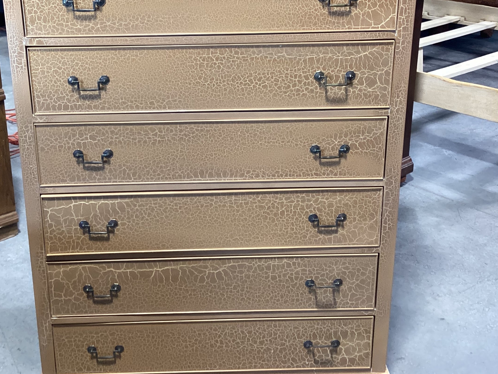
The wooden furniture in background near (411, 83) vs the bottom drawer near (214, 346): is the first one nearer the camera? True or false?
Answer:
false
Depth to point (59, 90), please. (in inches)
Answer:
83.7 inches or so.
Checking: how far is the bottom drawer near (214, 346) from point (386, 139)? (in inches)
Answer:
~28.7 inches
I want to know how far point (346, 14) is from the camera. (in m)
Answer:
Around 2.093 metres.
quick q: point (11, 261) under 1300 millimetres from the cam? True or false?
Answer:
false
